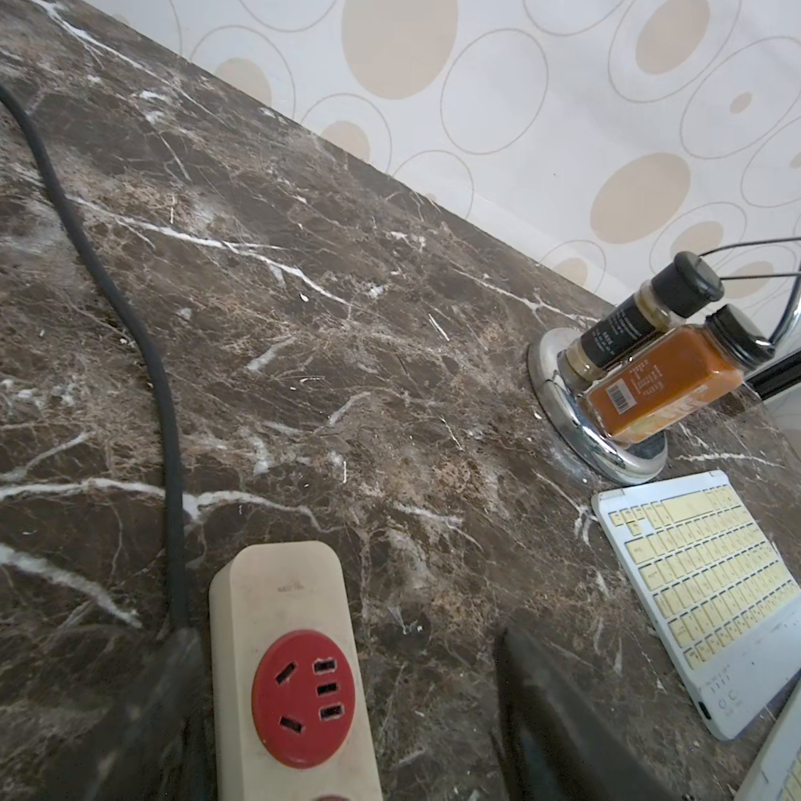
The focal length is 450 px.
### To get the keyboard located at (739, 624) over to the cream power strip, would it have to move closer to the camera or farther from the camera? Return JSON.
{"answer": "closer"}

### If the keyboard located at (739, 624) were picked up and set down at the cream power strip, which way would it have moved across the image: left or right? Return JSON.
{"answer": "left"}

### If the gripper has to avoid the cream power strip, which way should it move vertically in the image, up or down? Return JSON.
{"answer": "up"}

